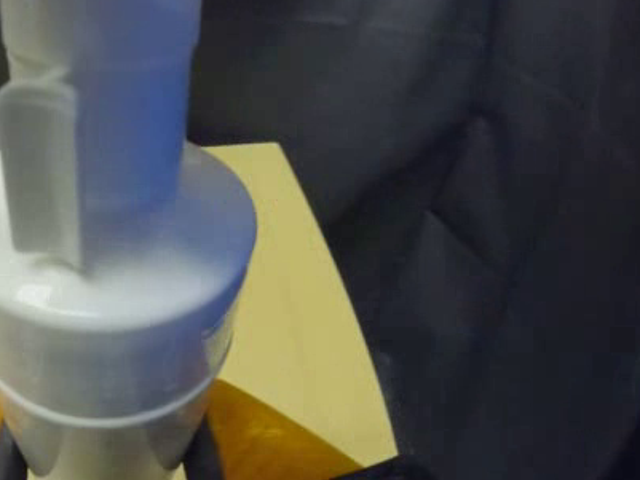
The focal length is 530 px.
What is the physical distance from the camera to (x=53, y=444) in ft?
0.252

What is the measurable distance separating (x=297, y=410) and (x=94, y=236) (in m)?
0.459

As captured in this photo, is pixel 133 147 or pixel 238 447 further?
pixel 238 447

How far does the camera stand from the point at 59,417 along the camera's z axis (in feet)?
0.225

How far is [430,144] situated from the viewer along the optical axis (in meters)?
0.977

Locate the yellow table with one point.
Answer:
[323,361]

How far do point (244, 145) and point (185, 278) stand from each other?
0.788 meters

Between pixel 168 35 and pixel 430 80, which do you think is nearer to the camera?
pixel 168 35

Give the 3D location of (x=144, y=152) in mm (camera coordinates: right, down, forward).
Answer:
(-19, -11, 54)

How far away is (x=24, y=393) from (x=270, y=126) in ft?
2.694

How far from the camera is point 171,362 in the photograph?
6.6 centimetres

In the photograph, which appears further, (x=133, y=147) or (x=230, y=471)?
(x=230, y=471)

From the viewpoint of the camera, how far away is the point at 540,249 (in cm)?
89.4

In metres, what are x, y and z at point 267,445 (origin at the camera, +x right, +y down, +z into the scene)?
(-0.007, 0.049, 0.104)

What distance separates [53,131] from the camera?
4.7 centimetres

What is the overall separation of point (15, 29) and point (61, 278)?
0.033m

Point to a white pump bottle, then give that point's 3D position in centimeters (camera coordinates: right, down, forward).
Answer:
(109, 279), at (-2.4, 0.5, 5.7)

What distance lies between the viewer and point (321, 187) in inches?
38.39

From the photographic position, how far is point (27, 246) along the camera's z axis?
0.055m
